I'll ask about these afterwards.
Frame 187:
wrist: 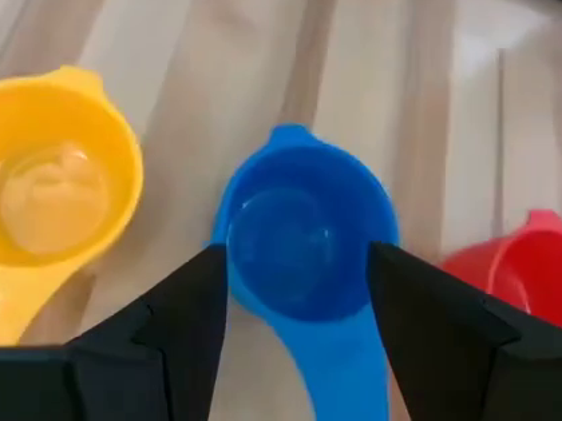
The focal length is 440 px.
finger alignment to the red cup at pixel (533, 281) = Right: 13.9cm, down: 7.2cm.
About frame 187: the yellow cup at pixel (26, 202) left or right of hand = Left.
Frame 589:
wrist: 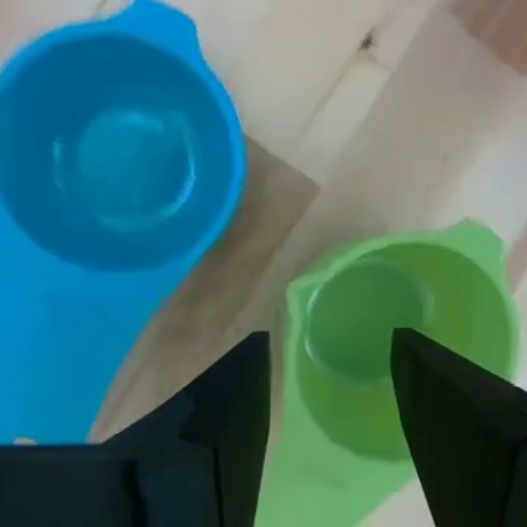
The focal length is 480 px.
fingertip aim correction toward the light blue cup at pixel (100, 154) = Left: 6.8cm, up: 3.9cm.
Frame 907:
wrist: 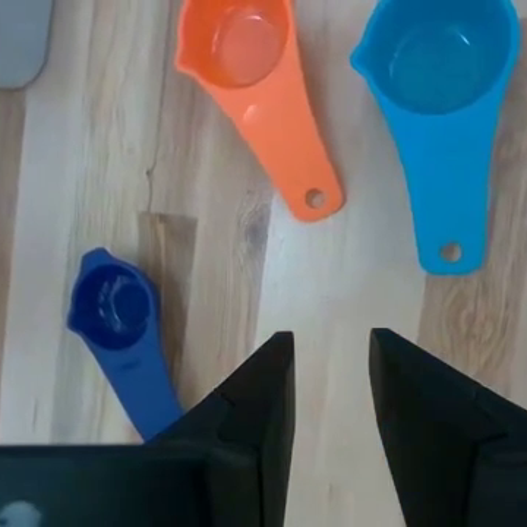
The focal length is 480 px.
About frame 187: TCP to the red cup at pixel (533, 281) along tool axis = 10.5cm.
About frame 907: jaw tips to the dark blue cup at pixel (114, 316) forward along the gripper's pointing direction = 15.8cm.
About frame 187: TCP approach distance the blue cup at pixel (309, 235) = 10.5cm.
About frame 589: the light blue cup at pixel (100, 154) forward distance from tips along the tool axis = 5.4cm.
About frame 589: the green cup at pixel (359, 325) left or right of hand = Right.
